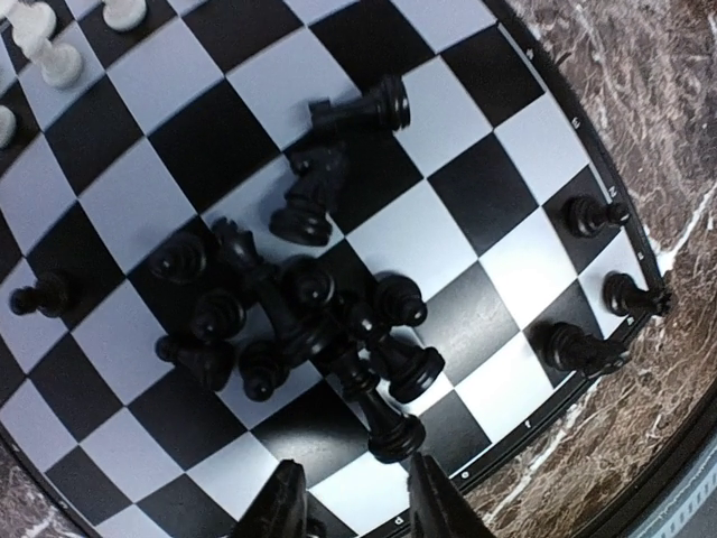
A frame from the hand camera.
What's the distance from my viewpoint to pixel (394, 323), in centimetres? ~11.1cm
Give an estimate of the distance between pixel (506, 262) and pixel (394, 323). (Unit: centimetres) ~4.6cm
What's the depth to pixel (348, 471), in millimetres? ~123mm
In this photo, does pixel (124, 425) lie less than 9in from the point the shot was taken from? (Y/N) Y
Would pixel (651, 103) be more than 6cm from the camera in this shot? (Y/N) Y
